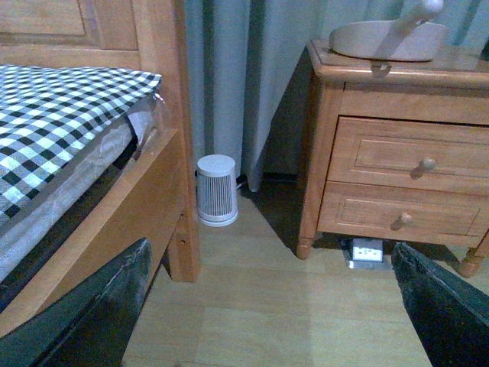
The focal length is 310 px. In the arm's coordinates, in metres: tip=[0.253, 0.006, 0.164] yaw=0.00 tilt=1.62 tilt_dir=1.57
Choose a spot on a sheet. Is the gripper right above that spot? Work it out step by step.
Sheet: at (53, 107)
Going straight down, the gripper lands: below the picture
Offset right in the picture ~ -0.201 m
Offset up in the picture ~ 0.231 m
Picture right, in the arm's axes = (cos(yaw), sin(yaw)) = (cos(0.00), sin(0.00)) = (1.000, 0.000)
Picture up, in the arm's axes = (-sin(yaw), cos(yaw)) = (0.000, 1.000)
Move = offset right * picture right + offset up * picture up = -0.201 * (1.000, 0.000) + 0.231 * (0.000, 1.000) = (-0.201, 0.231) m
Target = tip + move = (0.253, 0.006) + (-0.201, 0.231) = (0.052, 0.237) m
Distance to move = sqrt((-0.201)**2 + 0.231**2) = 0.306 m
Lined up (within 0.02 m)? 0.306 >= 0.02, so no
